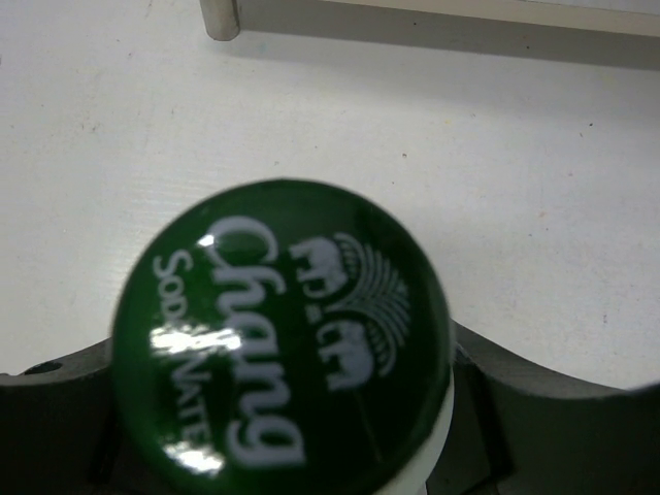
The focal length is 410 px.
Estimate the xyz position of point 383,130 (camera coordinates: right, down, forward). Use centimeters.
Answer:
(3.8, -8.4, 28.2)

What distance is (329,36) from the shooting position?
11.70 inches

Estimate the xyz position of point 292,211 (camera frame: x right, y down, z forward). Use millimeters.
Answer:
(-7, -8, 82)

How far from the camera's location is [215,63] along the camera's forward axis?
28.1cm

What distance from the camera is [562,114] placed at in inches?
11.88

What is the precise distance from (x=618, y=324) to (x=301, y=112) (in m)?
0.255

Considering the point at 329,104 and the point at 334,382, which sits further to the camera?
the point at 329,104

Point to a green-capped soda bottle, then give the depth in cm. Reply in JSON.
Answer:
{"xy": [283, 330], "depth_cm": 7.2}

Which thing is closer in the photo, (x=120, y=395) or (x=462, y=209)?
(x=120, y=395)

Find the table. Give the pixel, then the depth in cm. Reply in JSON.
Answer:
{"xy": [495, 156], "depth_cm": 28.6}

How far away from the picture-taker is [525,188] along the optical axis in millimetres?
282

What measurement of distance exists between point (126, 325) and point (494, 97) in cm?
30.4

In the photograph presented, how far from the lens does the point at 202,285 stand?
7.4cm

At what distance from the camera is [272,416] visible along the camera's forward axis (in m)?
0.068

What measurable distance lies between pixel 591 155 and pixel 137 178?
12.55 inches

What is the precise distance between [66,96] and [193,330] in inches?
10.60

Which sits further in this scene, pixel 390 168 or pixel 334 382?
pixel 390 168

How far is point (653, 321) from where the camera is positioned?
0.874ft

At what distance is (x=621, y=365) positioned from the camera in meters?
0.256
